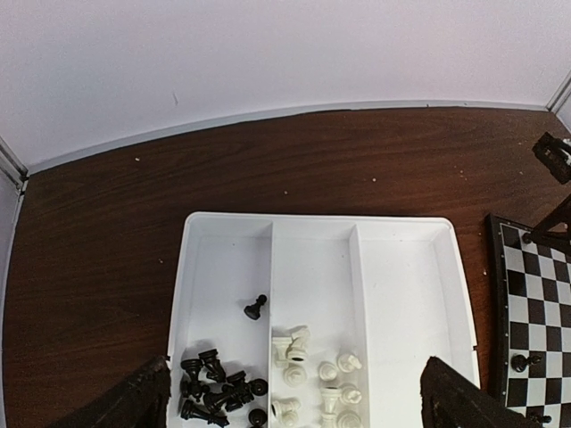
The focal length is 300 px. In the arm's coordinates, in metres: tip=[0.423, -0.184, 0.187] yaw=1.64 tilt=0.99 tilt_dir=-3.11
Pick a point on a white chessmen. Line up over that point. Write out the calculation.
White chessmen: at (348, 363)
Where the gripper would land: (284, 386)
Gap right in the image ~ 0.052 m
Gap up in the image ~ 0.018 m
Image right, in the arm's axes = (cos(yaw), sin(yaw)) = (cos(1.64), sin(1.64)) = (-0.069, 0.998)
Image up, in the arm's axes = (-sin(yaw), cos(yaw)) = (-0.998, -0.069)
Move = gap right * image right + gap up * image up = 0.052 * (-0.069, 0.998) + 0.018 * (-0.998, -0.069) = (-0.022, 0.051) m
Target = tip + move = (0.423, -0.184) + (-0.022, 0.051) = (0.401, -0.133) m
Distance to move = sqrt((-0.022)**2 + 0.051**2) = 0.056 m
Lined up before the move (within 0.02 m)? 0.056 >= 0.02, so no
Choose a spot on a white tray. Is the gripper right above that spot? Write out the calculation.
White tray: at (376, 284)
Where the gripper would land: (284, 386)
Gap right in the image ~ 0.089 m
Gap up in the image ~ 0.097 m
Image right, in the arm's axes = (cos(yaw), sin(yaw)) = (cos(1.64), sin(1.64)) = (-0.069, 0.998)
Image up, in the arm's axes = (-sin(yaw), cos(yaw)) = (-0.998, -0.069)
Move = gap right * image right + gap up * image up = 0.089 * (-0.069, 0.998) + 0.097 * (-0.998, -0.069) = (-0.103, 0.082) m
Target = tip + move = (0.423, -0.184) + (-0.103, 0.082) = (0.320, -0.102) m
Distance to move = sqrt((-0.103)**2 + 0.082**2) = 0.132 m
Lined up (within 0.02 m)? 0.132 >= 0.02, so no
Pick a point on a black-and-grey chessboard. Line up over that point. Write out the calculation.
Black-and-grey chessboard: at (532, 275)
Where the gripper would land: (284, 386)
Gap right in the image ~ 0.300 m
Gap up in the image ~ 0.094 m
Image right, in the arm's axes = (cos(yaw), sin(yaw)) = (cos(1.64), sin(1.64)) = (-0.069, 0.998)
Image up, in the arm's axes = (-sin(yaw), cos(yaw)) = (-0.998, -0.069)
Move = gap right * image right + gap up * image up = 0.300 * (-0.069, 0.998) + 0.094 * (-0.998, -0.069) = (-0.115, 0.293) m
Target = tip + move = (0.423, -0.184) + (-0.115, 0.293) = (0.308, 0.109) m
Distance to move = sqrt((-0.115)**2 + 0.293**2) = 0.315 m
Lined up before the move (within 0.02 m)? 0.315 >= 0.02, so no
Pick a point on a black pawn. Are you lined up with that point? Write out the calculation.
Black pawn: at (252, 309)
Where the gripper would land: (284, 386)
Gap right in the image ~ -0.030 m
Gap up in the image ~ 0.067 m
Image right, in the arm's axes = (cos(yaw), sin(yaw)) = (cos(1.64), sin(1.64)) = (-0.069, 0.998)
Image up, in the arm's axes = (-sin(yaw), cos(yaw)) = (-0.998, -0.069)
Move = gap right * image right + gap up * image up = -0.030 * (-0.069, 0.998) + 0.067 * (-0.998, -0.069) = (-0.065, -0.035) m
Target = tip + move = (0.423, -0.184) + (-0.065, -0.035) = (0.358, -0.219) m
Distance to move = sqrt((-0.065)**2 + (-0.035)**2) = 0.074 m
Lined up (within 0.02 m)? 0.074 >= 0.02, so no
